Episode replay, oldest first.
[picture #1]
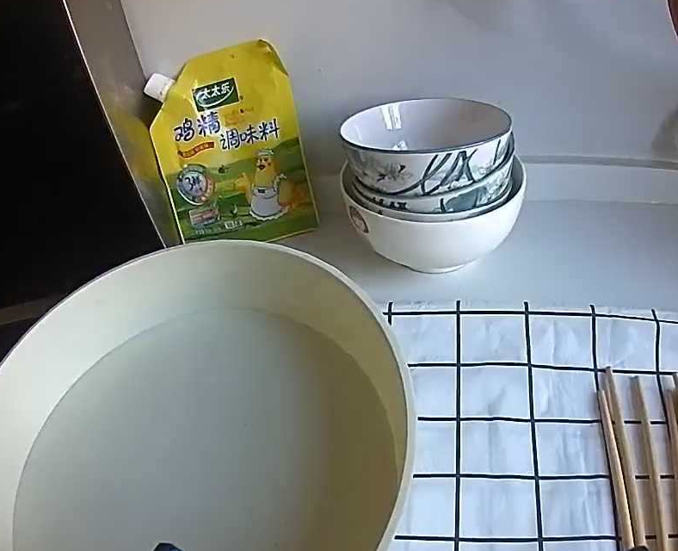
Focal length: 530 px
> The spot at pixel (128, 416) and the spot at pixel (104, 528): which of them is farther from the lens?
spot at pixel (128, 416)
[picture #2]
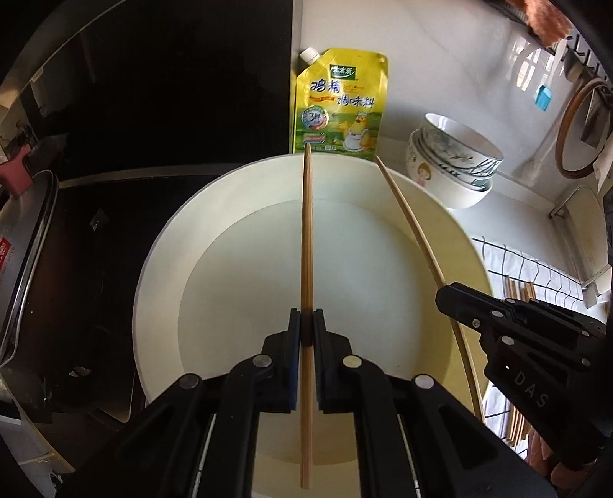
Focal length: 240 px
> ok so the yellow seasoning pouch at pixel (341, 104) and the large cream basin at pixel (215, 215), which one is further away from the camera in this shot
yellow seasoning pouch
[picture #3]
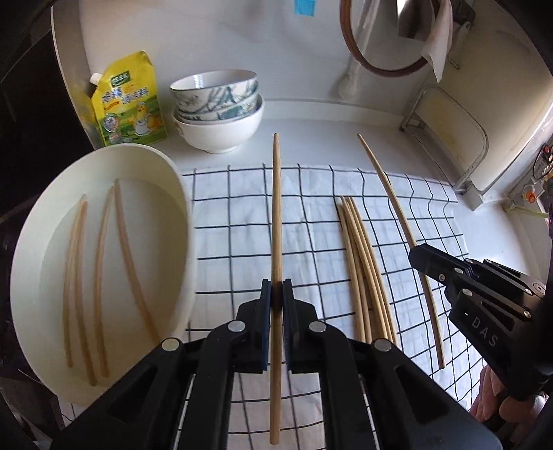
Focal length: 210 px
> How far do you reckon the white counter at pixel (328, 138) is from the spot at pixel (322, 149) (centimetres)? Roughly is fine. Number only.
4
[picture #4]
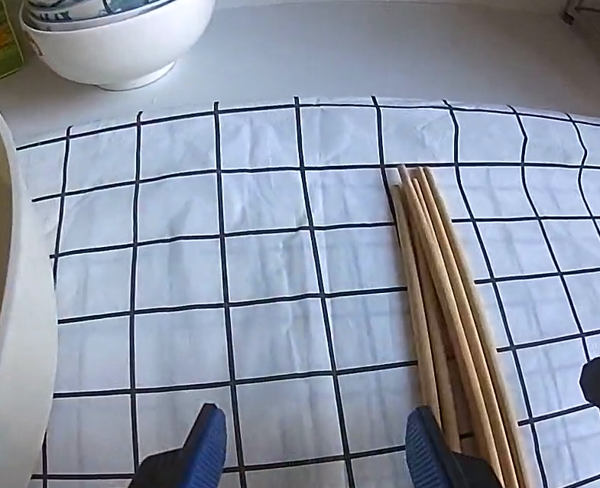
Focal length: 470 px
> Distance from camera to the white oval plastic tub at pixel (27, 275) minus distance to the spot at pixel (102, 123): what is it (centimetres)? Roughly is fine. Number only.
-12
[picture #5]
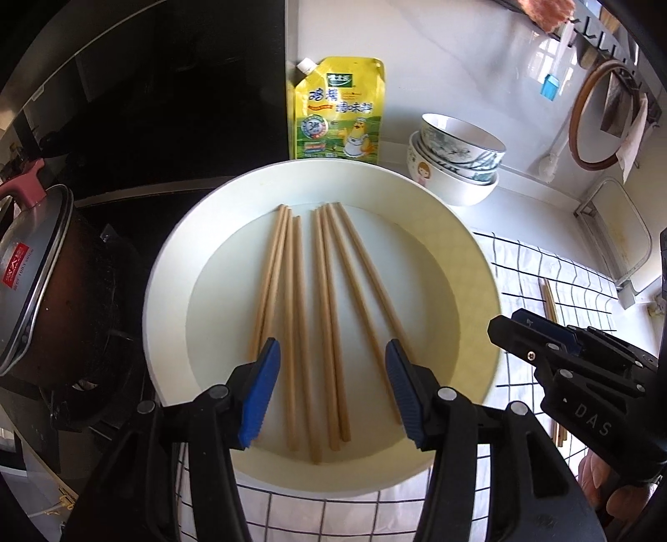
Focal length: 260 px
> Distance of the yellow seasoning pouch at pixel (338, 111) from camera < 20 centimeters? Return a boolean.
false
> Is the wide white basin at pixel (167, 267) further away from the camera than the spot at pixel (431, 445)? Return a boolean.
true
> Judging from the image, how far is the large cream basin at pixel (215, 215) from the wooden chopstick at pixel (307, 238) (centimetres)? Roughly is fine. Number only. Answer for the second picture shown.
11
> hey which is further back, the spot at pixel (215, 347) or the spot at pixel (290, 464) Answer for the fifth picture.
spot at pixel (215, 347)
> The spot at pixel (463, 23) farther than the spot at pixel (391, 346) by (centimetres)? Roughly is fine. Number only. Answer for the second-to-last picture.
17
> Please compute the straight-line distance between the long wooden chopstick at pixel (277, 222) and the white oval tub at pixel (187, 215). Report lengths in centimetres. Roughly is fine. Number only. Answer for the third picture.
7
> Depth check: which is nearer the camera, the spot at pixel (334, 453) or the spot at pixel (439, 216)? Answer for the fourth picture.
spot at pixel (334, 453)
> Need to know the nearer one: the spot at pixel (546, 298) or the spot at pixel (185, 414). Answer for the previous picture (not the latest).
spot at pixel (185, 414)
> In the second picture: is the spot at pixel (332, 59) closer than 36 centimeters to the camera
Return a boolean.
true
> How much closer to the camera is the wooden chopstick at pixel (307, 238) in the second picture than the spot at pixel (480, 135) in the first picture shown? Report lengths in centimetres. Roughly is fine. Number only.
23
